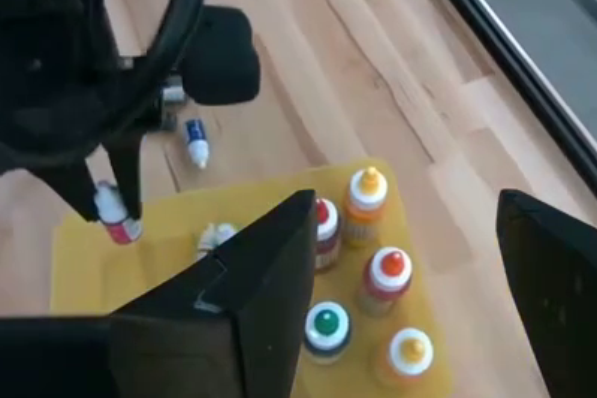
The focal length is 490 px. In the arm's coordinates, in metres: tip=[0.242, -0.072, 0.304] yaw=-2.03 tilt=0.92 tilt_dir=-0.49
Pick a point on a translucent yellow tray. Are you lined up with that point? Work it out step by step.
Translucent yellow tray: pixel (102, 271)
Going straight down, the gripper lands at: (366, 371)
Offset right in the picture: about -0.219 m
Offset up in the picture: about 0.070 m
Picture right, in the arm's axes = (cos(yaw), sin(yaw)) = (cos(-2.03), sin(-2.03)) = (-0.443, -0.896)
Picture up, in the arm's axes = (-sin(yaw), cos(yaw)) = (0.896, -0.443)
Move = offset right * picture right + offset up * picture up = -0.219 * (-0.443, -0.896) + 0.070 * (0.896, -0.443) = (0.160, 0.165) m
Target = tip + move = (0.242, -0.072) + (0.160, 0.165) = (0.402, 0.093) m
Length of the move = sqrt(0.160^2 + 0.165^2) = 0.230 m
Lined up (within 0.02 m)? 0.230 >= 0.02, so no
